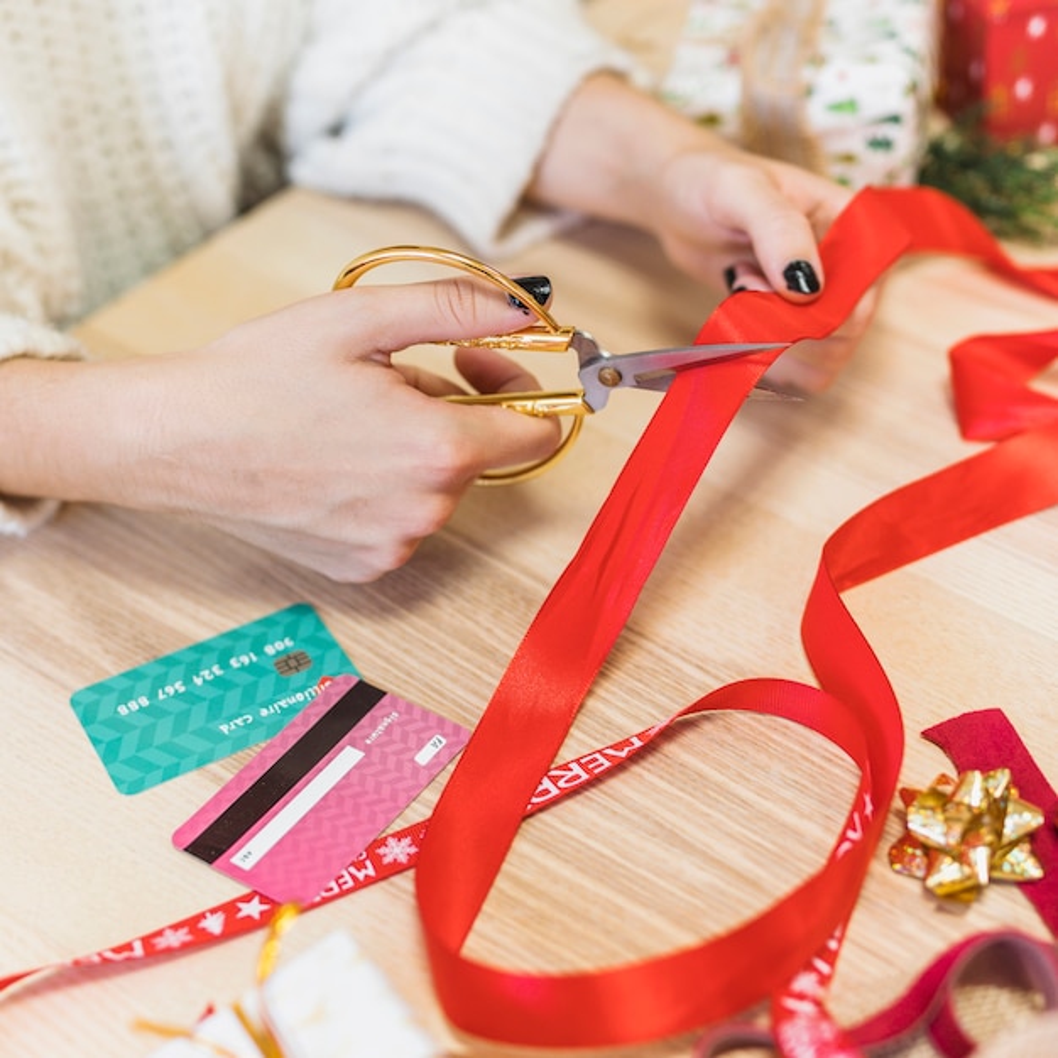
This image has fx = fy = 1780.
1. Tell me how far into the scene pixel [1050, 847] sits, measured from the camera.
It's roughly 0.510 m from the lens.
2. Tell me how far into the scene the teal credit card at pixel [208, 698] sits, measured from the camera.
It's roughly 0.568 m from the lens.
3. Tell me how far into the scene the pink credit card at pixel [321, 791] sits, measured from the camera.
It's roughly 0.539 m from the lens.
4. Tell me how far into the scene the gold-handled scissors sits, measured from the camera.
It's roughly 0.568 m from the lens.
5. Tell me how far into the scene pixel [695, 220] sits, measured from the camera.
It's roughly 0.672 m from the lens.
